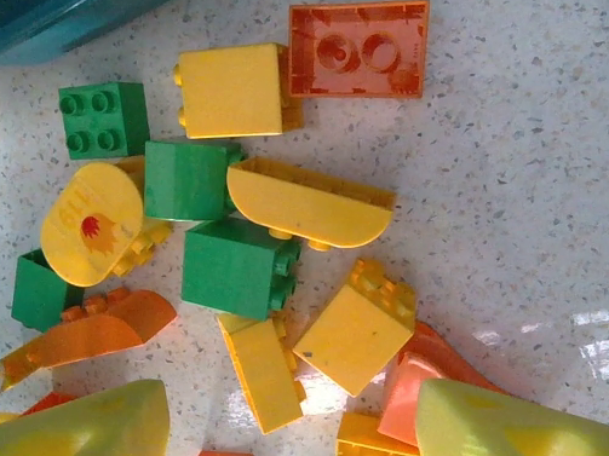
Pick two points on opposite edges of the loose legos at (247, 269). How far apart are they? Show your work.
Real size ≈ 4.9 cm
Opposite edges: (184, 253), (294, 281)
Apparent size = √((294 - 184)² + (281 - 253)²) = 114 px
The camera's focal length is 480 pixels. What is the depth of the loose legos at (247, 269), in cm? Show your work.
Distance = focal length × real size / apparent size = 480 × 4.9 / 114 = 20.6 cm
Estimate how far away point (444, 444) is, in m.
0.078
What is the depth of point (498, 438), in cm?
6.6
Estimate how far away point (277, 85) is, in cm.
16.7
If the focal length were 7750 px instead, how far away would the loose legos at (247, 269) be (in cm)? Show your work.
Distance = focal length × real size / apparent size = 7750 × 4.9 / 114 = 333.1 cm
